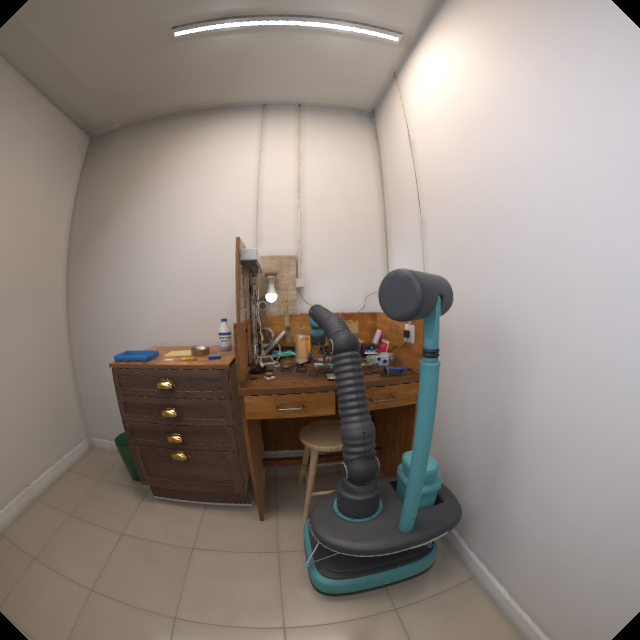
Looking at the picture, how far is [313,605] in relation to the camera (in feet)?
1.782

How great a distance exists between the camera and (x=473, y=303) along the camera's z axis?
32.61 inches

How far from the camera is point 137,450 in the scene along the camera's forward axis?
0.971 metres

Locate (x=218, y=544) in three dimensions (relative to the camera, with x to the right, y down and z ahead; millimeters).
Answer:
(-471, 1041, 827)

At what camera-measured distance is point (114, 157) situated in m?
1.252

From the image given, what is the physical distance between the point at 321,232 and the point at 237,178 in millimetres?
652

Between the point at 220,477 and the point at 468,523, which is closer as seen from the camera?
the point at 468,523

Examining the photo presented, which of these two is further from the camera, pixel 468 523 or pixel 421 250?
pixel 421 250

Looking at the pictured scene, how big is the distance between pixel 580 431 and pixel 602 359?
0.186 m

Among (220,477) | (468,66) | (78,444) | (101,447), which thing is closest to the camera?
(468,66)

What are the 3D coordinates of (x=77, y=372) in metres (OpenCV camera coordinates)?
(-1.812, 0.392, 1.324)

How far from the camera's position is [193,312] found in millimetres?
1454

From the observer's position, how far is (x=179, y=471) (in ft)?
3.343

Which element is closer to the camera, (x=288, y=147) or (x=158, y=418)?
(x=158, y=418)

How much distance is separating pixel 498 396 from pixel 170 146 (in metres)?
2.281

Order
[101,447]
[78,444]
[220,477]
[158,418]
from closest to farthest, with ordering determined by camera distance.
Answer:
[158,418], [220,477], [78,444], [101,447]

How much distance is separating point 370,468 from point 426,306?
522mm

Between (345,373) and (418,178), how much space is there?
100.9 cm

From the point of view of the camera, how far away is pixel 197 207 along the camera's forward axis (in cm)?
140.8

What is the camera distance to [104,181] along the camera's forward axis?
1260 mm

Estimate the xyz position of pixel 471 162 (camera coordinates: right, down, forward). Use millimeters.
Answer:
(553, -575, 719)

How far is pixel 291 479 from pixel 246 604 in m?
0.895

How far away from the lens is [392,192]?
55.74 inches
